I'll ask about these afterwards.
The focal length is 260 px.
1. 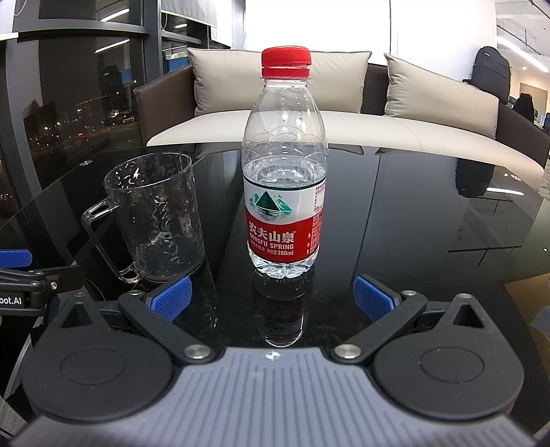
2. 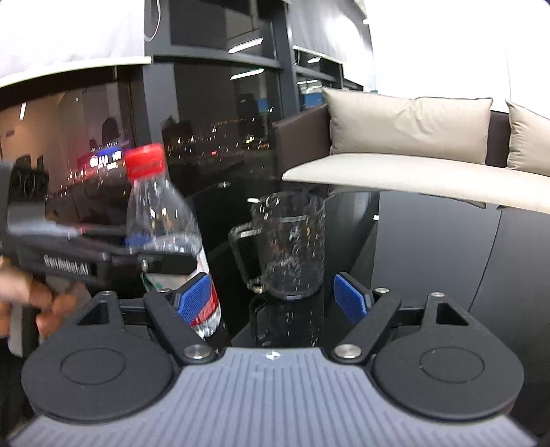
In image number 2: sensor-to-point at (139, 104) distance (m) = 1.094
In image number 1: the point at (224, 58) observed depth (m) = 1.080
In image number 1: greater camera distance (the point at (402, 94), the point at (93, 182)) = point at (402, 94)
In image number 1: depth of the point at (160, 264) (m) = 0.196
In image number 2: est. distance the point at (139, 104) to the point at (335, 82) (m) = 2.431
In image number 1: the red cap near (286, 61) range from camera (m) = 0.135
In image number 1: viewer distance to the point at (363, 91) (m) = 1.185
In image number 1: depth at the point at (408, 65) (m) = 1.005
